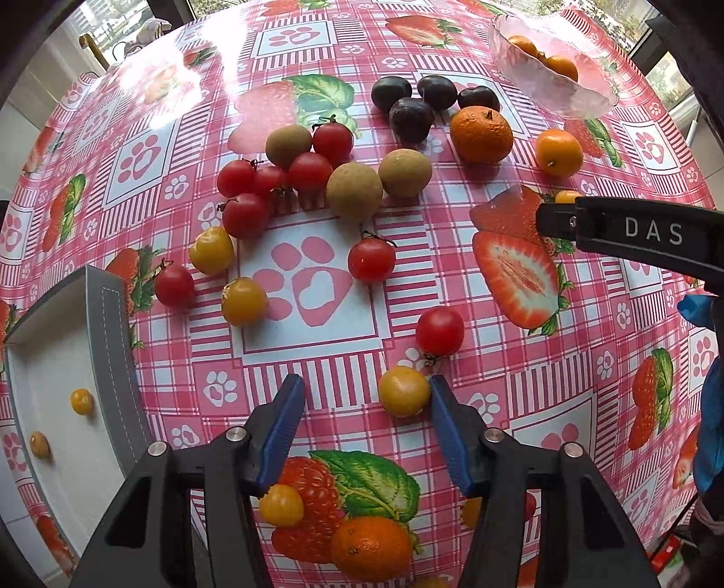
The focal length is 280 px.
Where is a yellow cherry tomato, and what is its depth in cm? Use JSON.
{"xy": [403, 391], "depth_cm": 11.0}
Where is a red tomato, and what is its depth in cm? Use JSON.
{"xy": [439, 329], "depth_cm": 11.4}
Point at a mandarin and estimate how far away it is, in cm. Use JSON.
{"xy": [369, 548], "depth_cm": 8.9}
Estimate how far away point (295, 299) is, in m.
0.132
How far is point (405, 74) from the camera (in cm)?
15.4
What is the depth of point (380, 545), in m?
0.090
